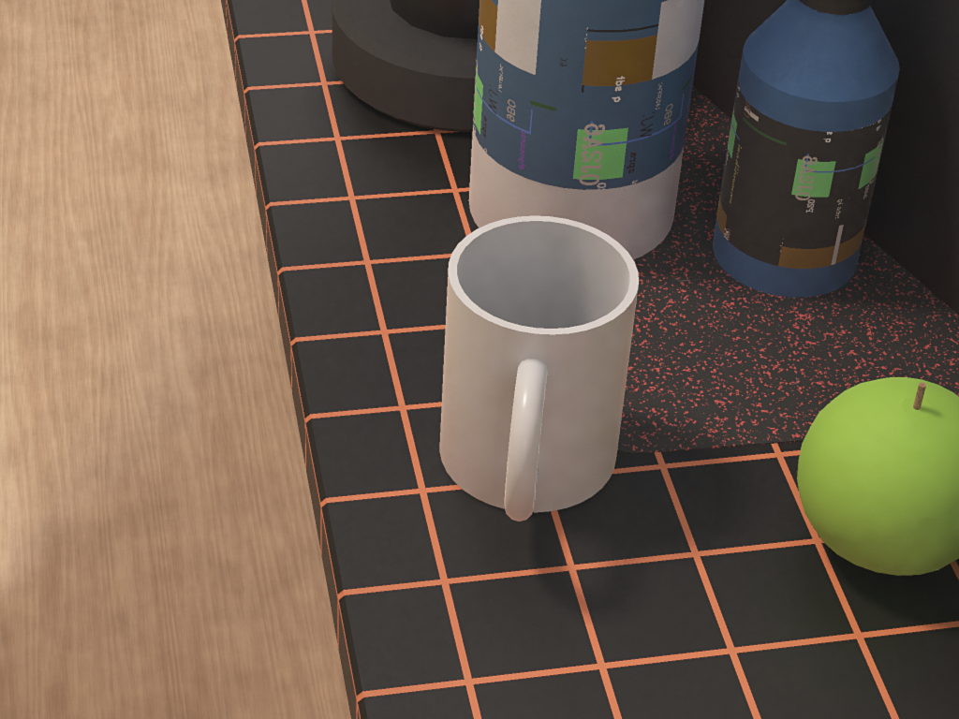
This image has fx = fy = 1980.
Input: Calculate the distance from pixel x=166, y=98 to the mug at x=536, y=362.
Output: The distance is about 186.0 centimetres.
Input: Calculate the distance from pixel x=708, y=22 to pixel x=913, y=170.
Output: The distance is about 14.2 centimetres.
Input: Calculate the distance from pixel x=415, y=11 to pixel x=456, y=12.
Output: The distance is about 2.0 centimetres.
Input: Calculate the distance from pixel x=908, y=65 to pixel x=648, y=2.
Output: The distance is about 11.8 centimetres.
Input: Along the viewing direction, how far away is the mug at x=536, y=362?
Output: The depth is 65.8 centimetres.
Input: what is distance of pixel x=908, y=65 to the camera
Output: I'd estimate 78.5 centimetres.
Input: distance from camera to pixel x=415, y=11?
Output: Close to 88.1 centimetres.
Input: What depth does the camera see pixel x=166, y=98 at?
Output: 244.4 centimetres from the camera.
